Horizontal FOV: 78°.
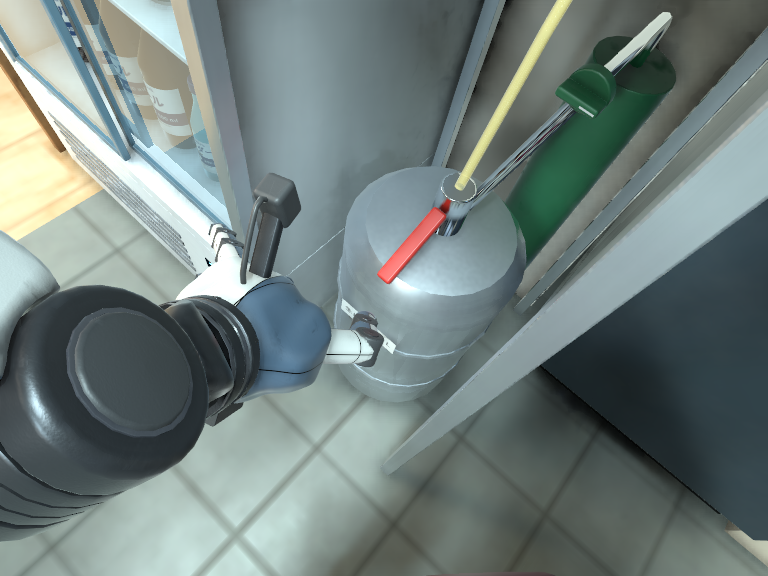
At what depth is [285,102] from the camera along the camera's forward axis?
0.481 metres

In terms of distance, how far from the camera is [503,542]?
867 mm

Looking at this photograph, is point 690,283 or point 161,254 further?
point 161,254

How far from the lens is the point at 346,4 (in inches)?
17.89

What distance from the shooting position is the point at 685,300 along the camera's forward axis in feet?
1.950

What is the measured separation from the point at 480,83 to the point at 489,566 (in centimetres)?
84.1

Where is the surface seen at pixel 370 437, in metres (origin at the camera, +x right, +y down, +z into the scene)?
(-0.026, 0.289, 0.920)

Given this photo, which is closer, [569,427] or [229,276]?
[229,276]

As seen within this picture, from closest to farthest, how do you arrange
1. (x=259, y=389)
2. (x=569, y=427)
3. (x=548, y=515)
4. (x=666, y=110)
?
1. (x=259, y=389)
2. (x=666, y=110)
3. (x=548, y=515)
4. (x=569, y=427)

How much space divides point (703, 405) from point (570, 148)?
0.423m

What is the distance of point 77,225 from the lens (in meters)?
1.042

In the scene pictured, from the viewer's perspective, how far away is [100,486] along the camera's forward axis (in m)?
0.143

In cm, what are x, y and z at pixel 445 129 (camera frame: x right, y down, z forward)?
(11.2, -28.8, 86.6)

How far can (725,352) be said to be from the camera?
60.4cm

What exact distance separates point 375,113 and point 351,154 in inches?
2.53

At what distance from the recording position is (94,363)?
14.5 centimetres

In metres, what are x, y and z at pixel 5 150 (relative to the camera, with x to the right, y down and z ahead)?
(-0.878, -0.319, 1.104)

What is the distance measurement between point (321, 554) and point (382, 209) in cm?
60.8

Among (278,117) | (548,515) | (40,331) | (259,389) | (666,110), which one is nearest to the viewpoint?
(40,331)

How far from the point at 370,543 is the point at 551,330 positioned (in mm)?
726

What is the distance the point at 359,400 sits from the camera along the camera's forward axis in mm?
950

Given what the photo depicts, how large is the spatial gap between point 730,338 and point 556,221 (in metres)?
0.275

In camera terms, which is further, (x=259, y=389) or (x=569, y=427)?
(x=569, y=427)
